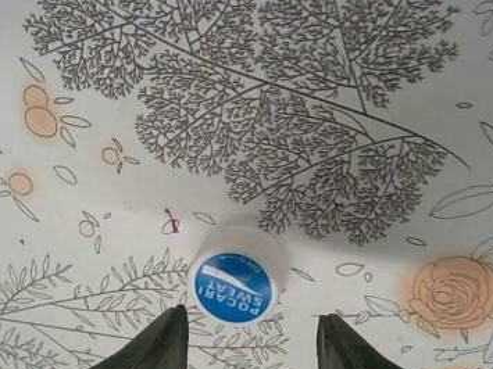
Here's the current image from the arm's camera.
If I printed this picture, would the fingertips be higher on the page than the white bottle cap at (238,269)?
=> no
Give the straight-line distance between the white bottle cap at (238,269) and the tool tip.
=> 0.9 inches
